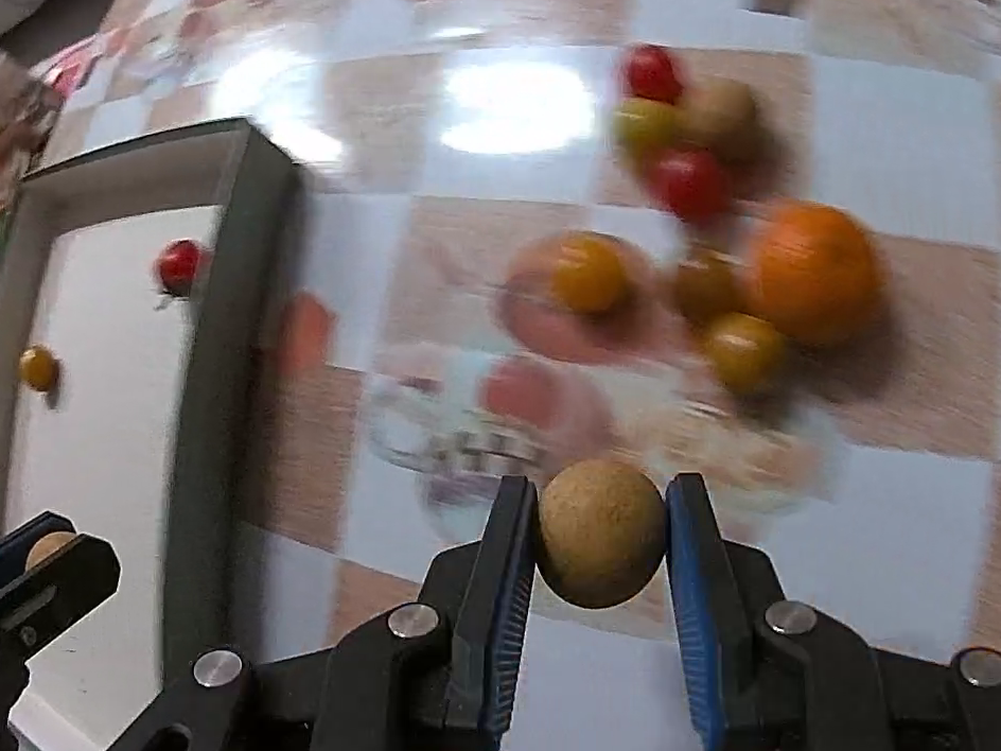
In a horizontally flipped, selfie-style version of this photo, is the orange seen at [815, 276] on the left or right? Left
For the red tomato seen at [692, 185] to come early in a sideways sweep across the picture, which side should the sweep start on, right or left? Right
